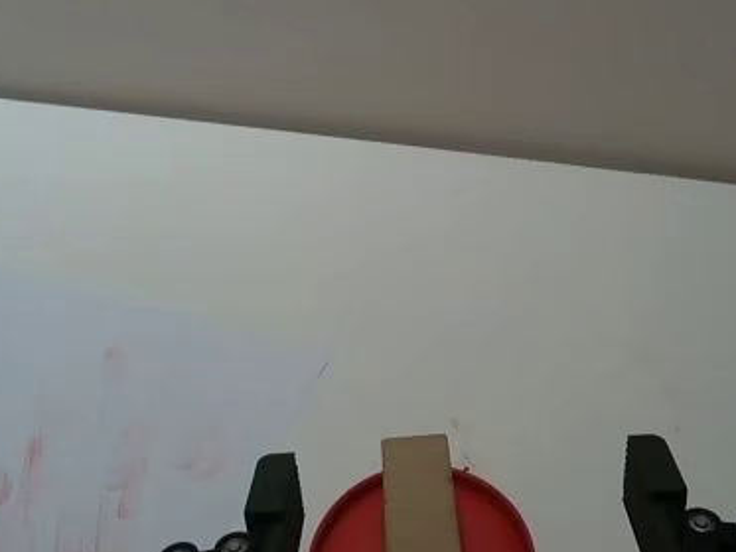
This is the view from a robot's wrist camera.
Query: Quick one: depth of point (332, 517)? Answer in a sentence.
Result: Seen from the camera, point (332, 517) lies at a depth of 22.9 cm.
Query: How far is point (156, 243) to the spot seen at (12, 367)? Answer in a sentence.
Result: In the real scene, point (156, 243) and the spot seen at (12, 367) are separated by 7.7 cm, point to point.
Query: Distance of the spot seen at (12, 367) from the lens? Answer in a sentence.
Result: The distance from the camera to the spot seen at (12, 367) is 29.5 cm.
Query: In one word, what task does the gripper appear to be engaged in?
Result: Grasping
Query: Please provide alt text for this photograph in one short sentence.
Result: A tan block rests on a round red object between two dark gripper fingers above a smudged white surface.
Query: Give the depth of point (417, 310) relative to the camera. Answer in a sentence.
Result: The distance from the camera to point (417, 310) comes out to 30.8 cm.
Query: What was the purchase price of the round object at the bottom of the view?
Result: The photograph does not reveal its price.
